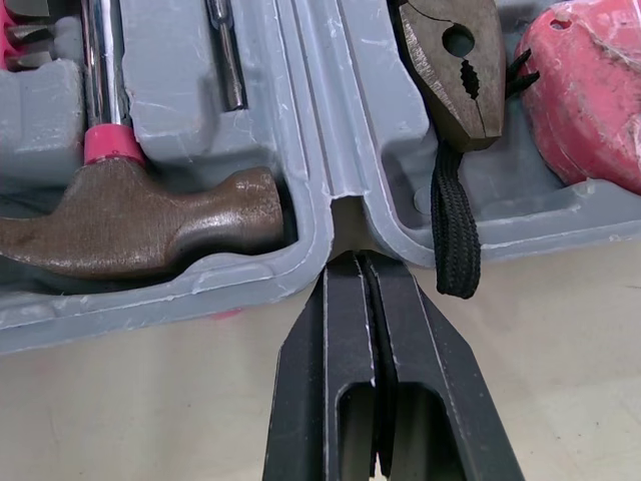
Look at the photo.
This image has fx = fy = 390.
Question: Depth reading at point (117, 49)?
Answer: 93 mm

Question: In this image, is point (419, 236) over 100 mm away from the camera? Answer yes or no.
Answer: no

Question: How far does point (588, 24) sit from point (183, 219)?
Answer: 104 mm

